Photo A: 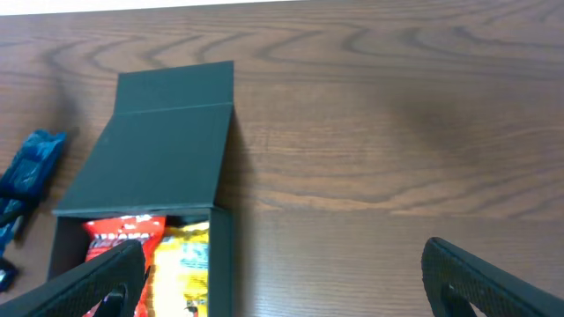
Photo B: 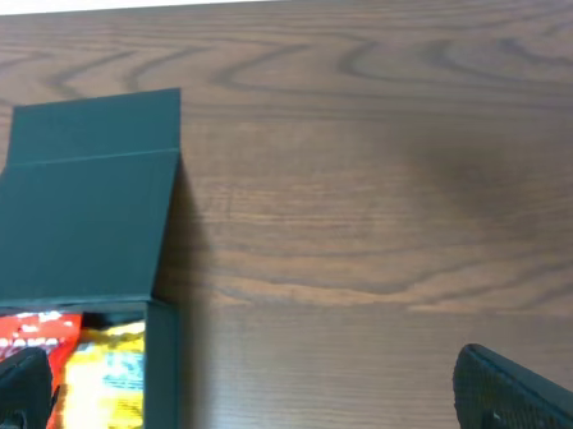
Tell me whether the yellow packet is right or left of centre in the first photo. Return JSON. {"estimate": "left"}
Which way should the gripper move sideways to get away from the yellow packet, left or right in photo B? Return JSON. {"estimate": "right"}
